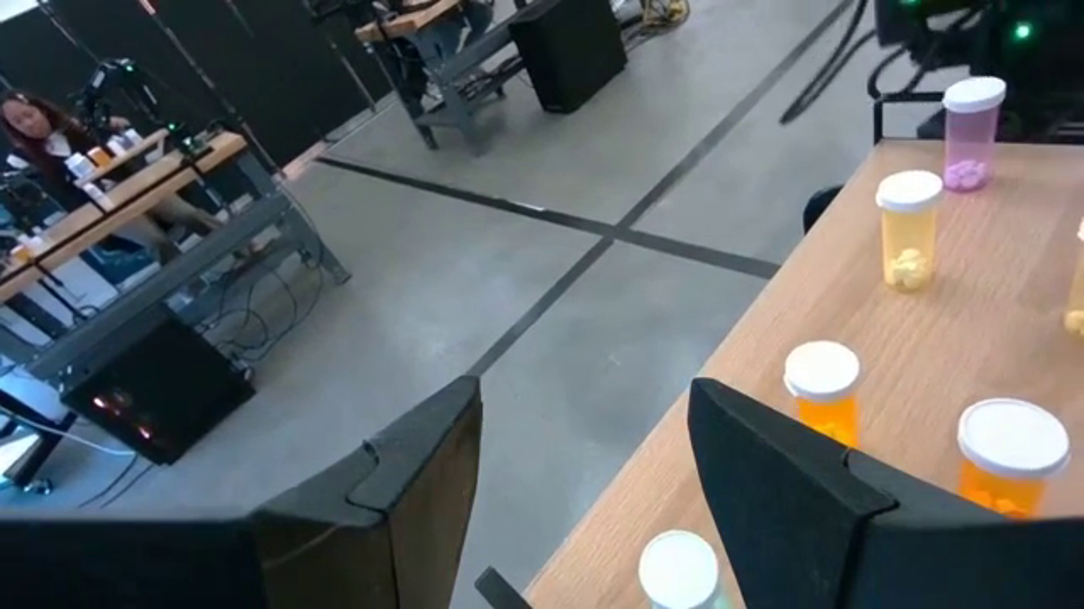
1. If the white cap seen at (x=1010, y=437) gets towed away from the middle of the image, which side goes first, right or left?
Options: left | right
right
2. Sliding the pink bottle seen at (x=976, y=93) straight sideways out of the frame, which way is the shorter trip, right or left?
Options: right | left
right
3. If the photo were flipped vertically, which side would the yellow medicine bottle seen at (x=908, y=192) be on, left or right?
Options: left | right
right
